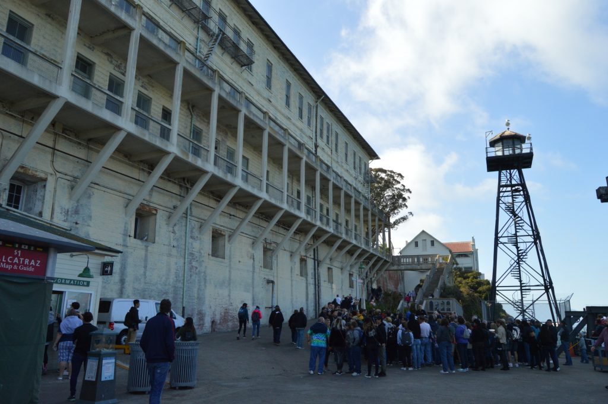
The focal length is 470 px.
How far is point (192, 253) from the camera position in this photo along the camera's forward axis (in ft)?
69.2

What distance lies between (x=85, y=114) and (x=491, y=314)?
1118 inches

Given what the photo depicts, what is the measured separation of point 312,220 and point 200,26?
12927 mm

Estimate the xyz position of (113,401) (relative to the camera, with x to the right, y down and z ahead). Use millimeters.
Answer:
(-3345, 3495, 8305)

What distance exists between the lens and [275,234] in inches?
1128

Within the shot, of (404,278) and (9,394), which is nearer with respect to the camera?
(9,394)

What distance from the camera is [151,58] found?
60.8 feet

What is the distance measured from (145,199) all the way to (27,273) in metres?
11.7

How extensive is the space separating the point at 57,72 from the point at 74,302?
7.52 m

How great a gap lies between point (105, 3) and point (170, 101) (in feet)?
20.8

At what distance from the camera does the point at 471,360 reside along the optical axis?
51.1 feet

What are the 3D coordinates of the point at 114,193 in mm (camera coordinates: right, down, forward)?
(-7026, -331, 17609)

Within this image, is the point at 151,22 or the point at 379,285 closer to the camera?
the point at 151,22

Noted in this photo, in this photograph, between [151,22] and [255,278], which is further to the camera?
[255,278]

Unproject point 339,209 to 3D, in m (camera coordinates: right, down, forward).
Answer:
(3.04, 0.60, 40.09)

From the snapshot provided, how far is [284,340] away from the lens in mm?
20375

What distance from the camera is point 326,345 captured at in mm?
14078

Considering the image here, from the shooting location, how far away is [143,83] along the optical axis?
779 inches

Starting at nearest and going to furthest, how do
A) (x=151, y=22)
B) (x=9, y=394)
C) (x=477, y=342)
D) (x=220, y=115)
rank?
(x=9, y=394) < (x=477, y=342) < (x=151, y=22) < (x=220, y=115)

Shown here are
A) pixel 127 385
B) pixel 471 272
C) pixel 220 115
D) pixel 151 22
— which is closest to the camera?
pixel 127 385

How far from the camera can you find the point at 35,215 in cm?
1462

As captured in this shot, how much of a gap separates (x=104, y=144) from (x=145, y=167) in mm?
2060

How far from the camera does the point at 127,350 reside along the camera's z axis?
14016 mm
